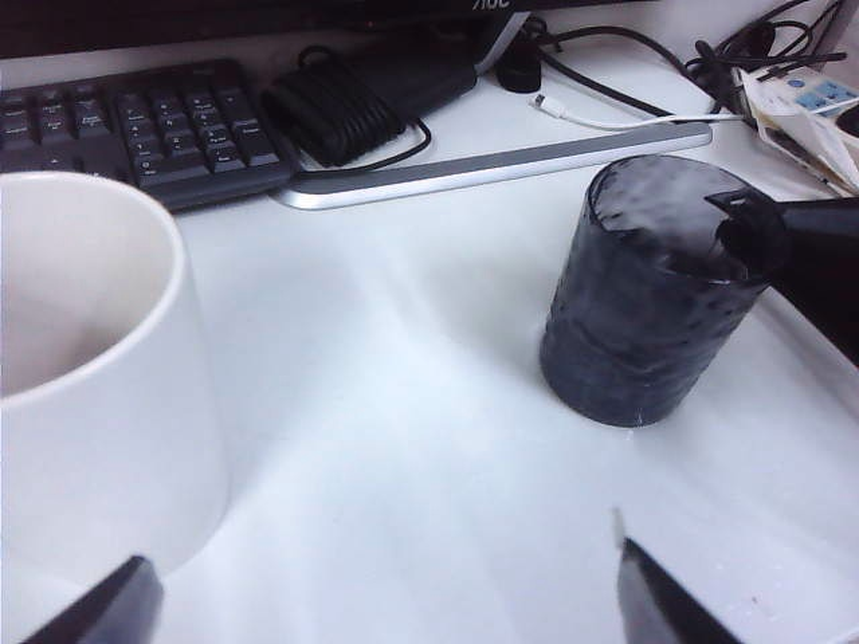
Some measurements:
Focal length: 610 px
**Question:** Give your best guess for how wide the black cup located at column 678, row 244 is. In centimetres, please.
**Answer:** around 7 centimetres

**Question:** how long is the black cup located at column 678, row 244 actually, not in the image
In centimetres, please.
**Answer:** around 12 centimetres

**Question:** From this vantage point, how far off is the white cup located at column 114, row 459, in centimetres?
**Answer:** around 16 centimetres

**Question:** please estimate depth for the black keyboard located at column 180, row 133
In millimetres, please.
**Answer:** around 352 millimetres

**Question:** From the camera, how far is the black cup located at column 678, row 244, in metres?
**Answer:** around 0.27 metres

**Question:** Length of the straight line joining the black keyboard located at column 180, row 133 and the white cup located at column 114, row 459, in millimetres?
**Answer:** around 251 millimetres

